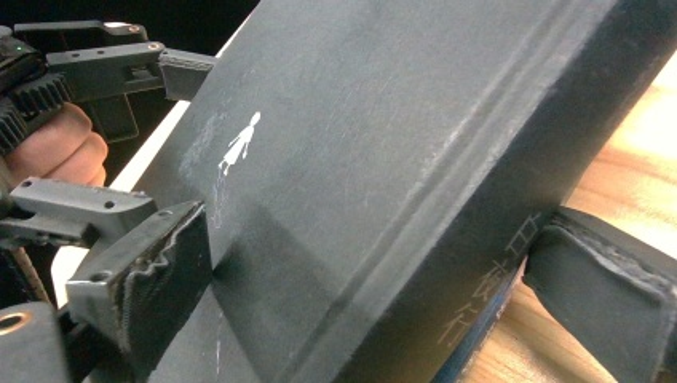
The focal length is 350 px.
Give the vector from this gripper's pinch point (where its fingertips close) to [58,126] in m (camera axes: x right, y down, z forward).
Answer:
(-0.141, -0.037, 0.051)

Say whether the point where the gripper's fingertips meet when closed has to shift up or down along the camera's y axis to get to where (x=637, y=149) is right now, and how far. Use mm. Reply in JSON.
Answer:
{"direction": "up", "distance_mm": 23}

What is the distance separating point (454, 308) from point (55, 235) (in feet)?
0.40

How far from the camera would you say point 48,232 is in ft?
0.36

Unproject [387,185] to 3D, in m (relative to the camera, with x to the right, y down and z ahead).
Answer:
(0.011, -0.001, 0.075)

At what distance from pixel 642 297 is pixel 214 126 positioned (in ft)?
0.45

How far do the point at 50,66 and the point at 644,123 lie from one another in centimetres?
25.6

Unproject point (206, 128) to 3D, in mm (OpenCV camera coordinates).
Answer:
(-54, -26, 143)

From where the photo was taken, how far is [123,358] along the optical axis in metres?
0.06

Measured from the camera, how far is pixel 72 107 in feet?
0.56

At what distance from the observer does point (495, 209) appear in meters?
0.07

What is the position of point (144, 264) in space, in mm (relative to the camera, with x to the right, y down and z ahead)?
(-36, 14, 65)

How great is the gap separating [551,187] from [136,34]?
0.22 metres

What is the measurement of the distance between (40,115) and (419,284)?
0.18 m

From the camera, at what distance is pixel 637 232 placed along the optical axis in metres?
0.12

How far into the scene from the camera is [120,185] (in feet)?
1.22

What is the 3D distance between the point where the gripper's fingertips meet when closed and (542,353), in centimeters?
7.8

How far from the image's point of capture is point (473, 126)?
0.220 feet

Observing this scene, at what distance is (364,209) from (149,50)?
0.17 m

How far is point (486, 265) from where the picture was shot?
0.07m

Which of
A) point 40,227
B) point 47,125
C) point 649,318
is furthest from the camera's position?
point 47,125

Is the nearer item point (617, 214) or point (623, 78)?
point (623, 78)

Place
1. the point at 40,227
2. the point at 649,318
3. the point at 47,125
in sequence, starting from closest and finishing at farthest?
the point at 649,318 < the point at 40,227 < the point at 47,125

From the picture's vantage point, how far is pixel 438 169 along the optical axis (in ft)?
0.22

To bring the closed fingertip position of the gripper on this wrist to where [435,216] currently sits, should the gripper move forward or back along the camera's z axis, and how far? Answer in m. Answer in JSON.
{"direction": "back", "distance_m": 0.048}

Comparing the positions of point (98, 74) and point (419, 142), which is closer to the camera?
point (419, 142)

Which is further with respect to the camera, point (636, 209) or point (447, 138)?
point (636, 209)
